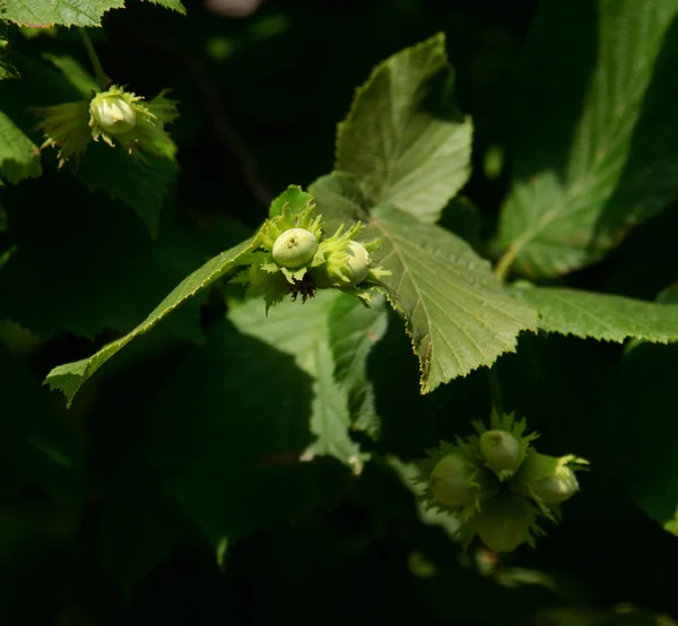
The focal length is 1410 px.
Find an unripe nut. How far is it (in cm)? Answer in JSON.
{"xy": [452, 481], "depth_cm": 43.1}
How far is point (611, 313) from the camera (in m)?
0.46
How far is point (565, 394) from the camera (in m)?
0.52
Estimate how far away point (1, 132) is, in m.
0.44
